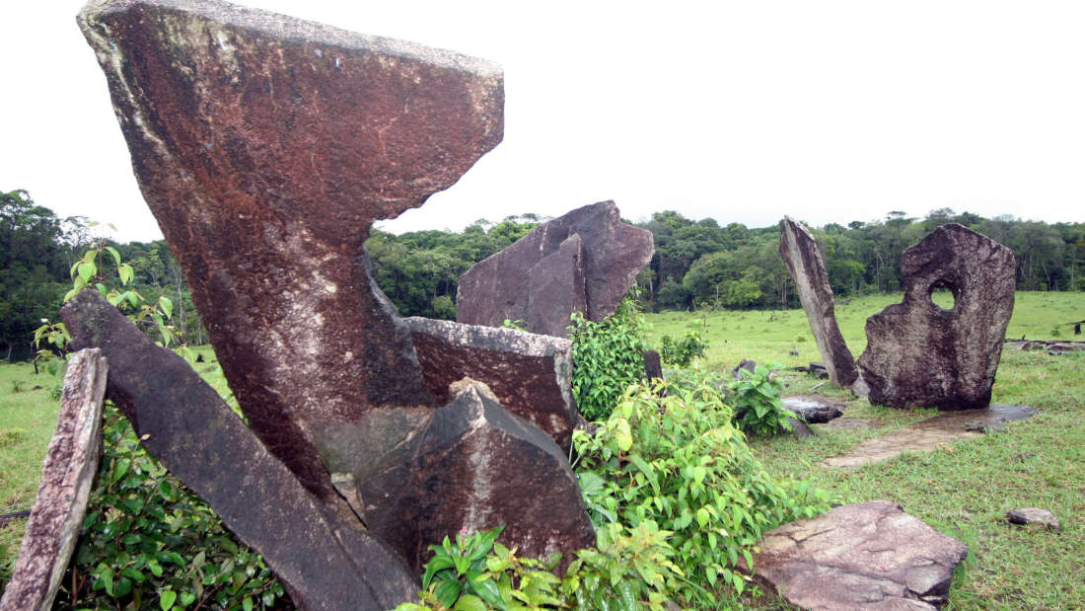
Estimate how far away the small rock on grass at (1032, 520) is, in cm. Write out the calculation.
Edge pixels: (1005, 514), (1058, 521)
Actual size ≈ 36.8 cm
Size in pixels = sqrt((1058 - 1005)^2 + (521 - 514)^2) = 53 px
Focal length ≈ 570 px
Distance from the camera = focal length * actual size / size in pixels = 570 * 36.8 / 53 = 395.8 cm
